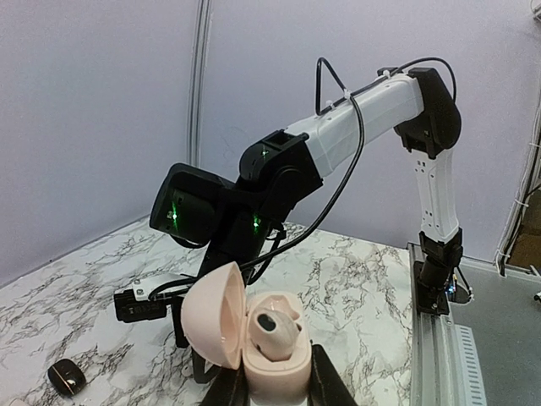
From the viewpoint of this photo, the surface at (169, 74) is 0.747 m away.
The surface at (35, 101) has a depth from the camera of 0.405 m.
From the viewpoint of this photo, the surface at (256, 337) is 0.075 m away.
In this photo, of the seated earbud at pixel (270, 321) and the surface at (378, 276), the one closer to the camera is the seated earbud at pixel (270, 321).
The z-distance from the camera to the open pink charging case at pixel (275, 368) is 0.069 m.
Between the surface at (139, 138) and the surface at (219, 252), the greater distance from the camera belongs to the surface at (139, 138).
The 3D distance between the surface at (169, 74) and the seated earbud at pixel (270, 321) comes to 0.858 m.
